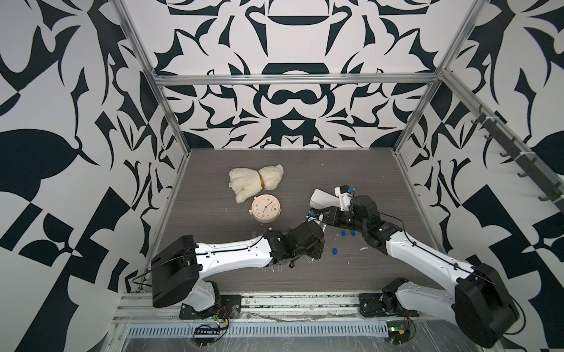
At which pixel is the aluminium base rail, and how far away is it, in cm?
(331, 309), 75.6 cm
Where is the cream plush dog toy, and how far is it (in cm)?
(245, 182), 96.4 cm
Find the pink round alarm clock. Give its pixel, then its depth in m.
(265, 208), 0.969 m
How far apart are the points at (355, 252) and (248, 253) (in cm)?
53.4
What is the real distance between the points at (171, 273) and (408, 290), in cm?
60.9
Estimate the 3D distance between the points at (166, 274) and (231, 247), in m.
0.132
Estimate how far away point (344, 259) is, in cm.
86.5
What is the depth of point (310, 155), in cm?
123.9
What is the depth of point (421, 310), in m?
0.581
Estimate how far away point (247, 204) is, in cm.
100.0
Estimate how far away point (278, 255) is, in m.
0.543
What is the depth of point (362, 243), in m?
0.655
